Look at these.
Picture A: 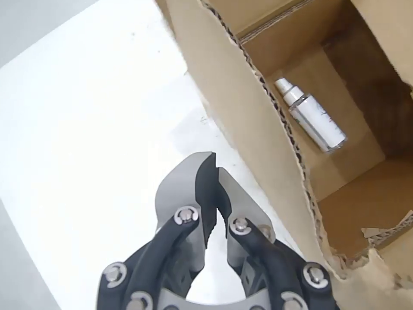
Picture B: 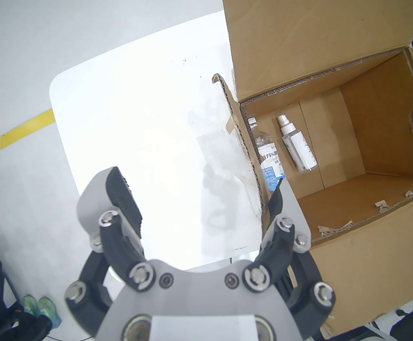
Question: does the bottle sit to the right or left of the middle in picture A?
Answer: right

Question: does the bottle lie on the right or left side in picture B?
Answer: right

